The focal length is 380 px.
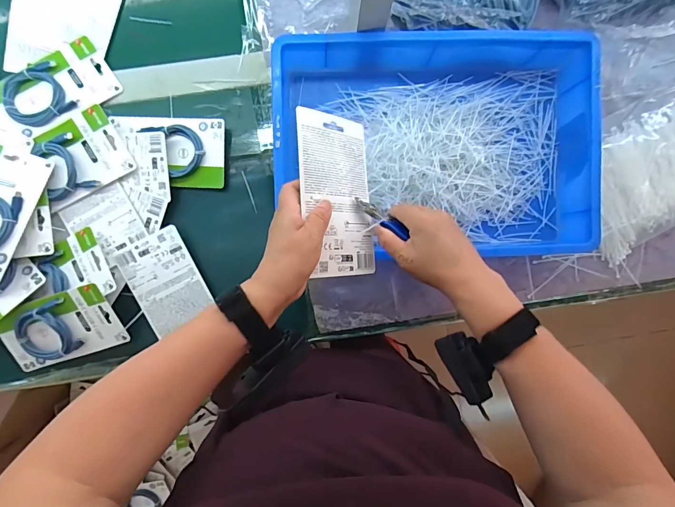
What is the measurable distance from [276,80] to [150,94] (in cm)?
22.4

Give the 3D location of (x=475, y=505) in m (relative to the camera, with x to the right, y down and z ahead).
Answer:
(0.072, 0.132, 0.199)

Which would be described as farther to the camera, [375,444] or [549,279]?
[549,279]

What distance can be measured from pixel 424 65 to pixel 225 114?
0.298 metres

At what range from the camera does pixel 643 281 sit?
569 mm

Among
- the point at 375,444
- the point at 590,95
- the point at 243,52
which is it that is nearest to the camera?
the point at 375,444

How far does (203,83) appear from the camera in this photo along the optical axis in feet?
1.883

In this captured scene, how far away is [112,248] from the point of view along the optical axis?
21.70 inches

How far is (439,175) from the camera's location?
1.743 feet

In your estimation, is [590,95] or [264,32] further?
[264,32]

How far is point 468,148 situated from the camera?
542mm

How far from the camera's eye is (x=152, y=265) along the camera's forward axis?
55.3cm

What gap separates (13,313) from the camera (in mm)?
522

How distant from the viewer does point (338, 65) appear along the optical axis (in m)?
0.530

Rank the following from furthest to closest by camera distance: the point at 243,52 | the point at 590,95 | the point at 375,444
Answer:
the point at 243,52 > the point at 590,95 > the point at 375,444

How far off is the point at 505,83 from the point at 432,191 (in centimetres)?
20.5

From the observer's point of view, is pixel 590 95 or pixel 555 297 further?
pixel 555 297

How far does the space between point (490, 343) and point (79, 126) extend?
0.594 meters

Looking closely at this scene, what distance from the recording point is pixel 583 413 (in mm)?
316

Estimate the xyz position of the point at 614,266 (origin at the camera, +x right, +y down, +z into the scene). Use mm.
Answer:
(412, 19, 564)

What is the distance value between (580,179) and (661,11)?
0.671ft

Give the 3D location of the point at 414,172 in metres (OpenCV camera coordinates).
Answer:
(0.107, -0.113, 0.526)

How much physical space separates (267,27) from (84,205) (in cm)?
37.8
